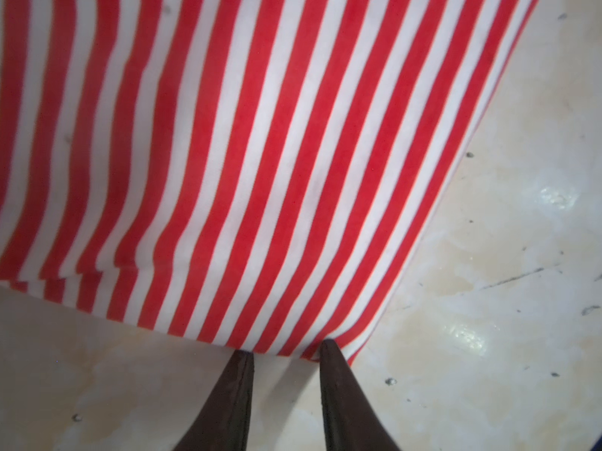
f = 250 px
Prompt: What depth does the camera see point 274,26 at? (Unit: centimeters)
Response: About 6.2 centimeters.

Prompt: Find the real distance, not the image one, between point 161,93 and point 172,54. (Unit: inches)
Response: About 0.4 inches.

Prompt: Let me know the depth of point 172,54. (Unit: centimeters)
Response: About 5.9 centimeters.

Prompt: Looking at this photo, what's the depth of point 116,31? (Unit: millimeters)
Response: About 56 millimeters.

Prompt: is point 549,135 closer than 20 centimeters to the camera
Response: Yes.

